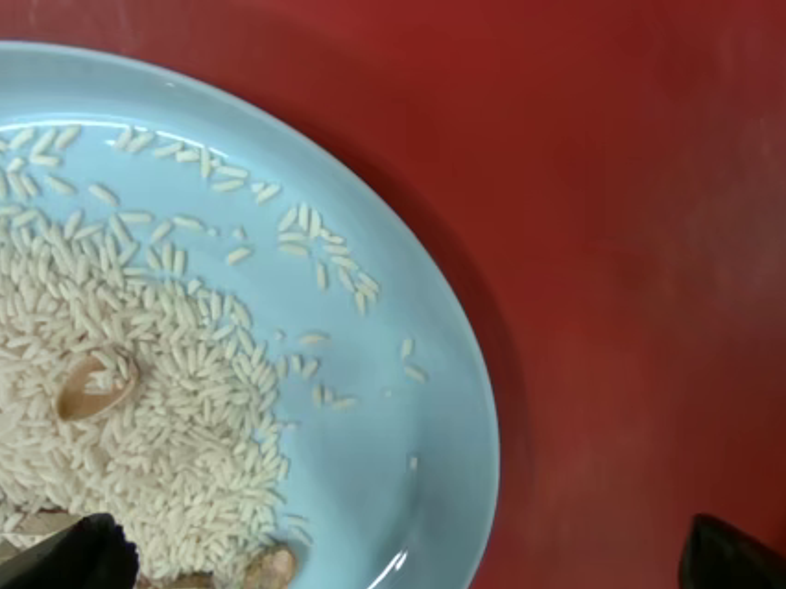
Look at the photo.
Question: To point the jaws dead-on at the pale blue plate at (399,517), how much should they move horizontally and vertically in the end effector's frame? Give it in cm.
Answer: left: 0.1 cm, then down: 4.4 cm

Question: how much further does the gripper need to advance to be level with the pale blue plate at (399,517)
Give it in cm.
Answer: around 5.3 cm

